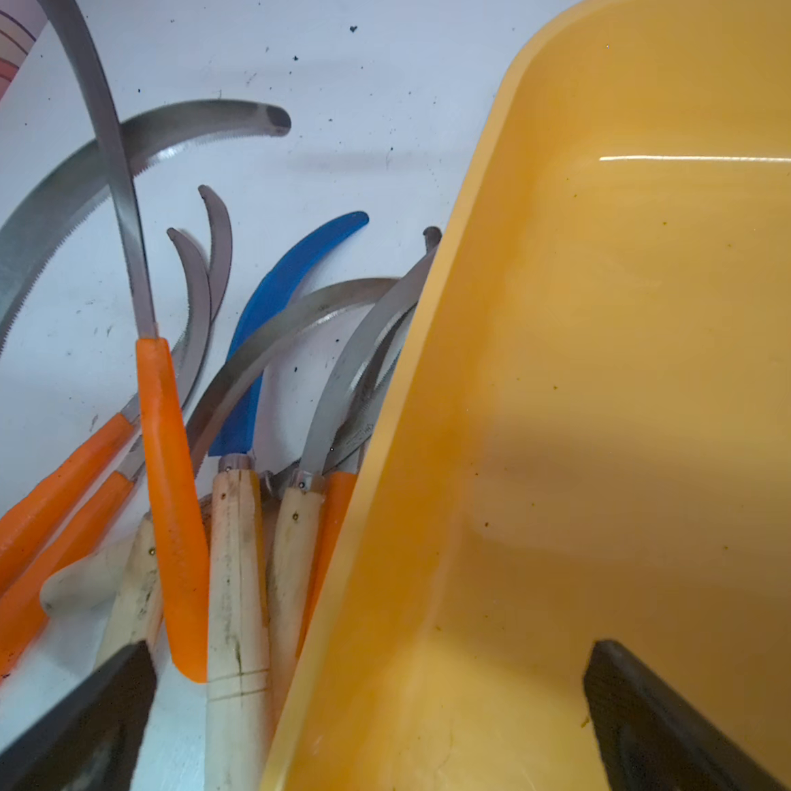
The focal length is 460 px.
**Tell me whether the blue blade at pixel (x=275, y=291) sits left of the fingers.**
yes

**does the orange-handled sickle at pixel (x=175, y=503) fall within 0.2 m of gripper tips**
yes

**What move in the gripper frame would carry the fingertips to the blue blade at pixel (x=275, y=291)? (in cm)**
The hand-frame displacement from the fingertips to the blue blade at pixel (x=275, y=291) is 6.2 cm to the left, 2.5 cm up and 20.8 cm forward.

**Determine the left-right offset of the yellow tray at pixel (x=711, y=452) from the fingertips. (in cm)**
Roughly 13.1 cm to the right.

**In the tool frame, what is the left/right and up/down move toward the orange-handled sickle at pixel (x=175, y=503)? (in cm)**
It's 8.0 cm to the left and 2.3 cm down in the gripper's frame.

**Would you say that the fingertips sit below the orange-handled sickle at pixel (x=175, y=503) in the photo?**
Yes.

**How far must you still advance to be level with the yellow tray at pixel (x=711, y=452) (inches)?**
About 3.6 in, forward only.

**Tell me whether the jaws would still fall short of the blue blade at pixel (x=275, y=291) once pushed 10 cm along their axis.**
yes

